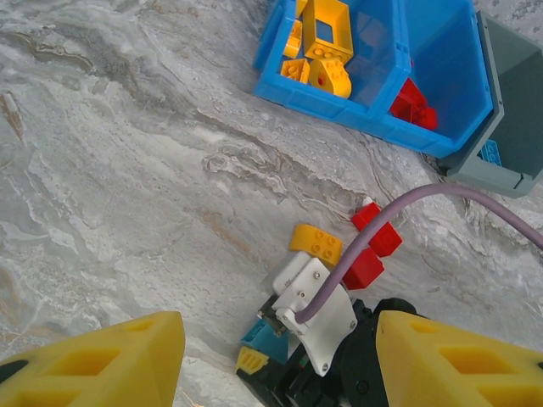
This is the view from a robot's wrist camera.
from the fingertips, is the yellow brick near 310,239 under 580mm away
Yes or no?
yes
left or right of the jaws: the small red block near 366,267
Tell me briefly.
From what I can see, right.
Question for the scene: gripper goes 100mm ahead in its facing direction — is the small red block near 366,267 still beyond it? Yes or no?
yes
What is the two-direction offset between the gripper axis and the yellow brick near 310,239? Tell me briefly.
The gripper should go 34mm right and 126mm down.
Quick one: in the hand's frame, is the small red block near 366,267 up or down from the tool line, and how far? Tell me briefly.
You'd move 156mm down.
